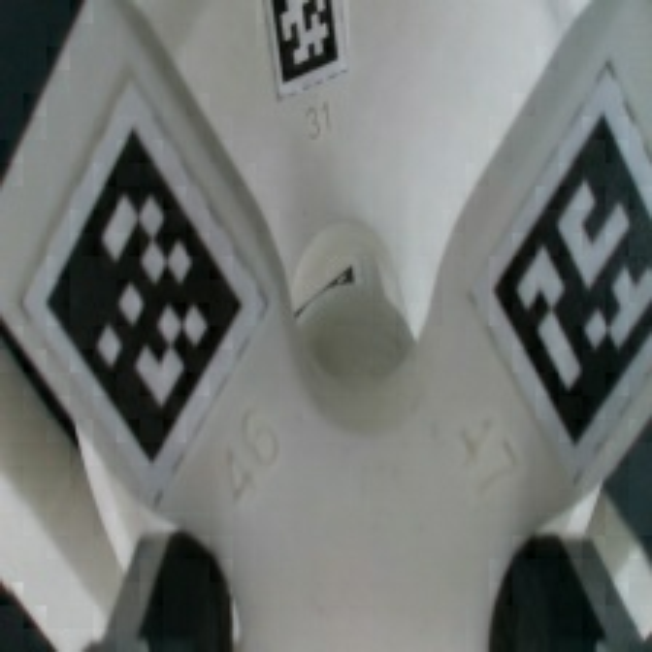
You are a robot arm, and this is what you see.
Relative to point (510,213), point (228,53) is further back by 0.11 meters.
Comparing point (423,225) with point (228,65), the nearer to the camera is point (423,225).
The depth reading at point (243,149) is 0.17 meters.
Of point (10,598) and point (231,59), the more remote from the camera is point (10,598).
